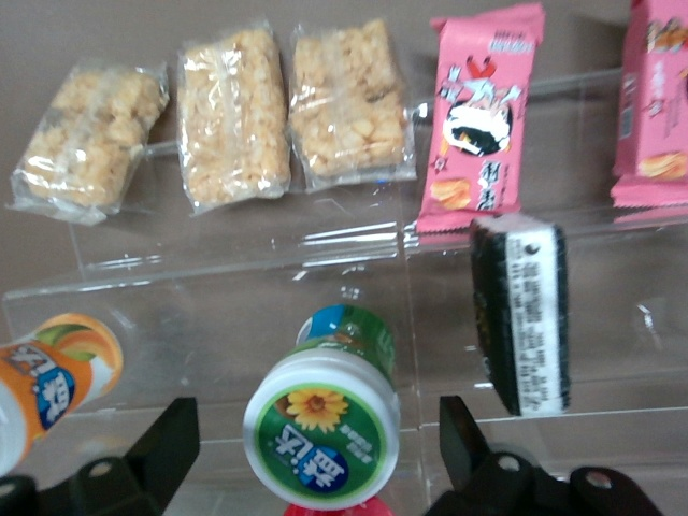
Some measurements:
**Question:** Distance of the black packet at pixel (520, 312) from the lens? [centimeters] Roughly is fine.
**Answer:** 15 cm.

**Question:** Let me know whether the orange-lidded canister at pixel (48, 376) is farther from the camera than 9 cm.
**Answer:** Yes.

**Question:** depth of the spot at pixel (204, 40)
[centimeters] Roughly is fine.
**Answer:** 29 cm.

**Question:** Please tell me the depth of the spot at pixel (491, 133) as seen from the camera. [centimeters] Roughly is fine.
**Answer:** 22 cm.

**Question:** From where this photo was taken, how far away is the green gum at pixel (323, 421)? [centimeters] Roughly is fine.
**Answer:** 14 cm.

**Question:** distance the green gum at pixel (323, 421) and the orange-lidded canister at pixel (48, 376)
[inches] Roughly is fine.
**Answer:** 5 in.

